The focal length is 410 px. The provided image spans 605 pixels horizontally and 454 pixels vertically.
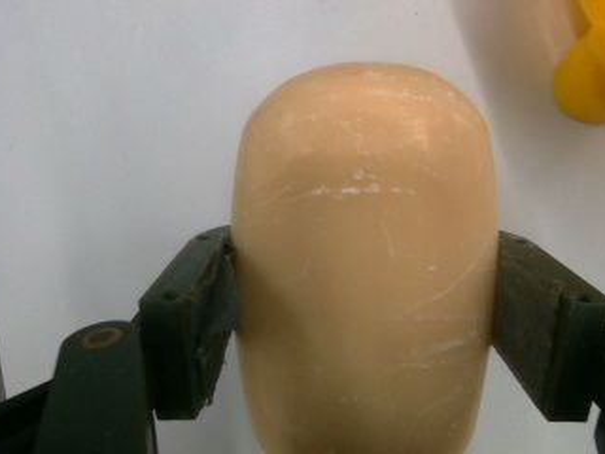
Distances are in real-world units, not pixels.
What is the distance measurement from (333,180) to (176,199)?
88 mm

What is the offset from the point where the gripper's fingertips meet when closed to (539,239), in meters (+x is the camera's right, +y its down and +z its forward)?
(0.068, -0.004, 0.024)

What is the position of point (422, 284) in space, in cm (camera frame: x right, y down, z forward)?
(2.4, 1.1, 7.9)

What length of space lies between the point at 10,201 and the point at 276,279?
0.411 ft

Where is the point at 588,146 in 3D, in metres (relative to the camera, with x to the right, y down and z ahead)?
(0.099, -0.028, 0.137)

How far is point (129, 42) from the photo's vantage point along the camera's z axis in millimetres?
155

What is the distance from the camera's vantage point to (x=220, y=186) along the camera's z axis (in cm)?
14.7

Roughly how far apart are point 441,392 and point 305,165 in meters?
0.05

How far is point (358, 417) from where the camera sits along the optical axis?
0.268 ft

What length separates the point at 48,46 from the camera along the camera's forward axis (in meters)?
0.16

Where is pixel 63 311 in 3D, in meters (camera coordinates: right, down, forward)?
(-0.085, 0.030, 0.149)

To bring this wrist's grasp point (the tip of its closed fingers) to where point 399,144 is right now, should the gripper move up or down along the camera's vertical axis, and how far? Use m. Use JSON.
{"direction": "up", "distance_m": 0.024}

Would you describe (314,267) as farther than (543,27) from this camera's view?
No

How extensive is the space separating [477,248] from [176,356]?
61 millimetres

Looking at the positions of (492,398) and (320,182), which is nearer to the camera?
(320,182)

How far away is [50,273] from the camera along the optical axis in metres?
0.15

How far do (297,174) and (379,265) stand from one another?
0.92 inches

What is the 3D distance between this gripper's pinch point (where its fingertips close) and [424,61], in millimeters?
81

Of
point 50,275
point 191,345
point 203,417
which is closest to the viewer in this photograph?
point 191,345

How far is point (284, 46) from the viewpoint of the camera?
15.0cm

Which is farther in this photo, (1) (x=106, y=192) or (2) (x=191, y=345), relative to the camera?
(1) (x=106, y=192)

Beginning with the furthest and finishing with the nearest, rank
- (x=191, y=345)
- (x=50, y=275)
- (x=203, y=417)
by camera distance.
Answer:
(x=50, y=275)
(x=203, y=417)
(x=191, y=345)

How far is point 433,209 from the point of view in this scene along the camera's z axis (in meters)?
0.08

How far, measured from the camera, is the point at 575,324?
67mm

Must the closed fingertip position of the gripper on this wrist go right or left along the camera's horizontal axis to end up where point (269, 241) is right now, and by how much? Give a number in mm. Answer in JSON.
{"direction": "left", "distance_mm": 20}

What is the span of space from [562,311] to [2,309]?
0.17 meters

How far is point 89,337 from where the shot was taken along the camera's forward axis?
67 millimetres
